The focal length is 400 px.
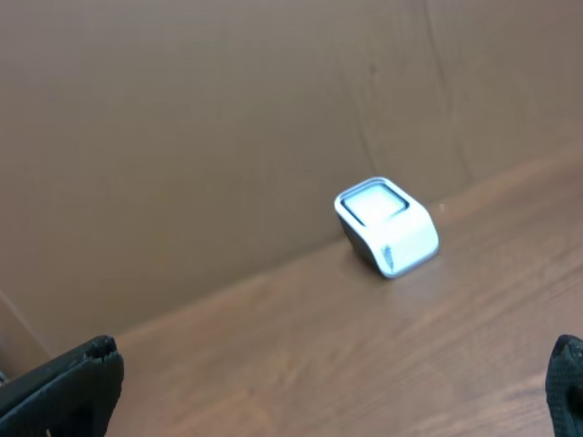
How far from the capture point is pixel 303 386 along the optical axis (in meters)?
0.39

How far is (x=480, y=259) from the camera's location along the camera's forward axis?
453 millimetres

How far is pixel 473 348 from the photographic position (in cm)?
34.2

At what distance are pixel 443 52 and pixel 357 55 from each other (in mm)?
132

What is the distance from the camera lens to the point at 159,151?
61.6cm

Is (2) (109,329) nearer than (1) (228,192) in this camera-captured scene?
No

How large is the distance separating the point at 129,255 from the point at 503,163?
0.64 meters

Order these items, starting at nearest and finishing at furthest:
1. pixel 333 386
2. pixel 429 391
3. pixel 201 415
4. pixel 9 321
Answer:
pixel 429 391
pixel 333 386
pixel 201 415
pixel 9 321

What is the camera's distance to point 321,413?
0.35m

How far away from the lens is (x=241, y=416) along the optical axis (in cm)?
38.9

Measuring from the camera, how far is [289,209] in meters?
0.65

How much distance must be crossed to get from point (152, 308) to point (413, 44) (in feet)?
2.01

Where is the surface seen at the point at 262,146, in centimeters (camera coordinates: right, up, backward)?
(-4.3, 11.2, -61.7)

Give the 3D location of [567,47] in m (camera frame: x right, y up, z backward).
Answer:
(0.430, 0.266, -0.585)

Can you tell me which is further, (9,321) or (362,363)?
(9,321)

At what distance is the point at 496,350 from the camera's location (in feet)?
1.08

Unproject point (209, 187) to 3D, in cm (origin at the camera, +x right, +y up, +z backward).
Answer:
(-12.9, 4.9, -63.7)

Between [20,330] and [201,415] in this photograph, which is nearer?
[201,415]

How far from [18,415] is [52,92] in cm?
63.2

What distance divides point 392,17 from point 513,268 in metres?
0.39

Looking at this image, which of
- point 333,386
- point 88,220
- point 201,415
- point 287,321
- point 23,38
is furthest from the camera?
point 88,220

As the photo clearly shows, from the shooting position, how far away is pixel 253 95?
591mm

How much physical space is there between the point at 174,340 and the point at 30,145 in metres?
0.36
